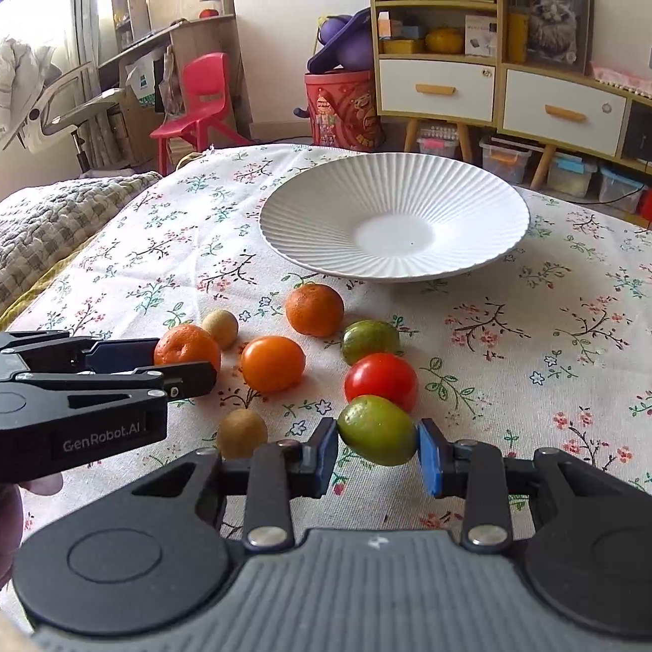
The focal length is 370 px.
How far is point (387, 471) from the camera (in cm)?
17.5
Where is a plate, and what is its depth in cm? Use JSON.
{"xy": [395, 251], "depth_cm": 29.3}
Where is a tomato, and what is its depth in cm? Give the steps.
Pixel: (381, 380)
Endpoints: (346, 373), (417, 386)
Apparent span = √((417 − 346)² + (386 − 373)²) = 72 px
Actual span ≈ 3.7 cm
Depth = focal length × actual span / apparent span = 370 × 3.7 / 72 = 19.0 cm
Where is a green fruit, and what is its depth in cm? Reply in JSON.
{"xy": [377, 430], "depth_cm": 13.3}
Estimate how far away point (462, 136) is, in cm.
106.0
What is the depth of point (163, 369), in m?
0.156
